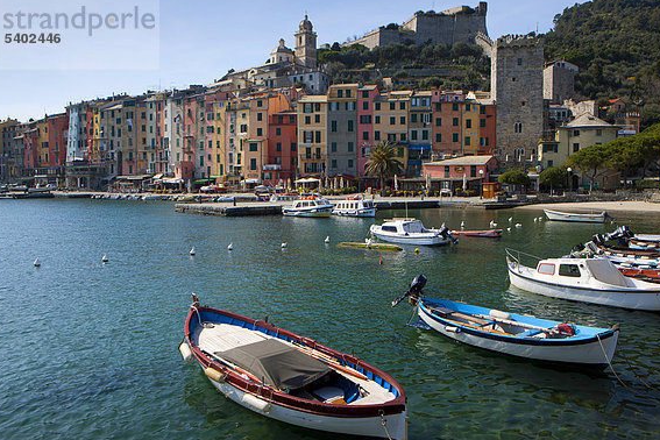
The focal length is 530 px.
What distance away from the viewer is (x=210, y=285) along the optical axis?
2654cm

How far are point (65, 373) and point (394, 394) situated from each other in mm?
10381

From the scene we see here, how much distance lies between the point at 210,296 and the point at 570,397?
15934 mm

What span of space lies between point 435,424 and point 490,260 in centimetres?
2094

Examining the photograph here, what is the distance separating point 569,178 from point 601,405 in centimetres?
6489

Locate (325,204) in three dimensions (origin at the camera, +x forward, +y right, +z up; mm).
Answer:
(60900, -535, 1805)

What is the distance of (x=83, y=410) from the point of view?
13.6 metres

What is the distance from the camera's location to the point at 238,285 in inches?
1038

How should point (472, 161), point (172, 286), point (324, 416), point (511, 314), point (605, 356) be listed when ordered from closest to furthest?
point (324, 416), point (605, 356), point (511, 314), point (172, 286), point (472, 161)

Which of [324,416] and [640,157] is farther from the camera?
[640,157]

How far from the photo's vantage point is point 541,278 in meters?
22.8

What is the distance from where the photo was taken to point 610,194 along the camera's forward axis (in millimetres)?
64106

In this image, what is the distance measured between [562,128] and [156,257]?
63012 millimetres

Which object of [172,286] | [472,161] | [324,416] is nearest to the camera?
[324,416]

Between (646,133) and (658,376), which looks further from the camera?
(646,133)

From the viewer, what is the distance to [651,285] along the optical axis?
67.2ft

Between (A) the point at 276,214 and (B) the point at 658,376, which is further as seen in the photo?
(A) the point at 276,214

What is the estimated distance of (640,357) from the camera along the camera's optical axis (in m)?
16.1

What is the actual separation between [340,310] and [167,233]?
1203 inches

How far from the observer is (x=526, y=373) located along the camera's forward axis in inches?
598

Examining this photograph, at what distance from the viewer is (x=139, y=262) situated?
33492 millimetres

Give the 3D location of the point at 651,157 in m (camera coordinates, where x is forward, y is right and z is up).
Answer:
(64.55, 39.38, 7.63)

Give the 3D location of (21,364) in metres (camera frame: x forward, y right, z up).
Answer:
(16.74, -9.72, -4.57)
